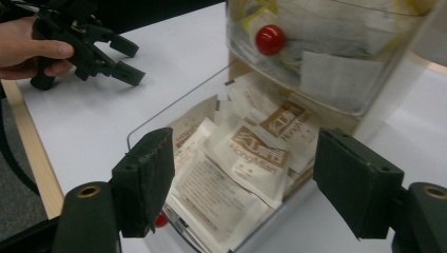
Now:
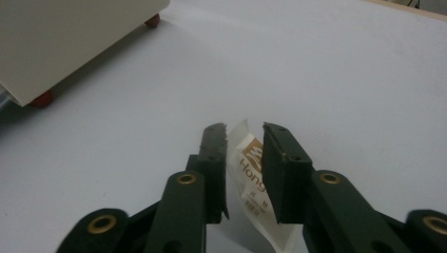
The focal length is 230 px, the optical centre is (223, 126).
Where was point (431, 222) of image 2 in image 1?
on the gripper
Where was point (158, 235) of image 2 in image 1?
on the gripper
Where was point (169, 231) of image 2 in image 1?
on the gripper
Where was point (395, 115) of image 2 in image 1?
out of view
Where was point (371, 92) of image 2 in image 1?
out of view
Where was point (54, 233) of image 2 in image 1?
out of view
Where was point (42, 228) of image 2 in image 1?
out of view
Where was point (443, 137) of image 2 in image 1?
out of view
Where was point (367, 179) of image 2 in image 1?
out of view
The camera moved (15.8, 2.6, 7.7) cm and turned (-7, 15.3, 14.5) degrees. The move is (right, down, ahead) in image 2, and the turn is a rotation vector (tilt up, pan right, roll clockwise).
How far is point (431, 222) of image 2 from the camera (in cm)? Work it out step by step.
In image 1: it moves with the camera, so can't triangulate
Depth ≈ 5.6 cm
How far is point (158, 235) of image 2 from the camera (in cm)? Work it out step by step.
In image 1: it moves with the camera, so can't triangulate
Depth ≈ 5.0 cm
